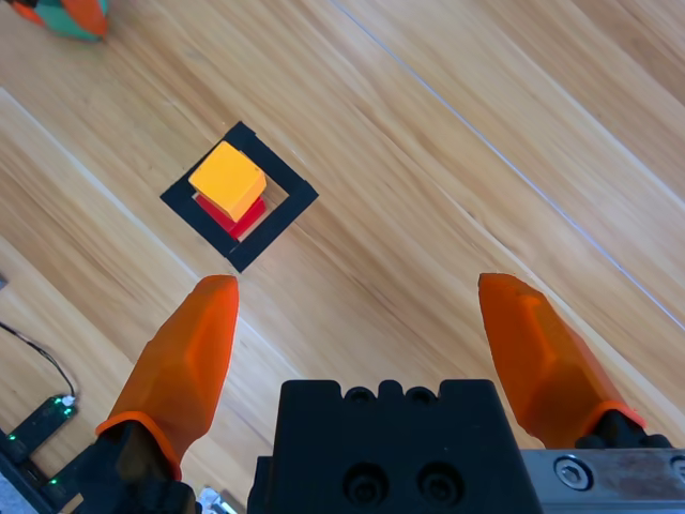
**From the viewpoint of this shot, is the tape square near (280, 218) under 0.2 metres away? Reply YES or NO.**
NO

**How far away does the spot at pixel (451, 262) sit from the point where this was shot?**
The spot at pixel (451, 262) sits about 0.396 metres away.

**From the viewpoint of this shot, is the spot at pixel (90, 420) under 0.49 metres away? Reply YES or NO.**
YES

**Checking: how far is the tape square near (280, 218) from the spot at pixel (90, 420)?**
It's about 0.237 metres.

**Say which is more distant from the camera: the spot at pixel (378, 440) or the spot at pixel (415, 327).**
It's the spot at pixel (415, 327).

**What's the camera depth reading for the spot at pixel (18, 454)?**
Somewhere near 0.336 metres.

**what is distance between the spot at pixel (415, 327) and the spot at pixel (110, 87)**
It's about 0.360 metres.

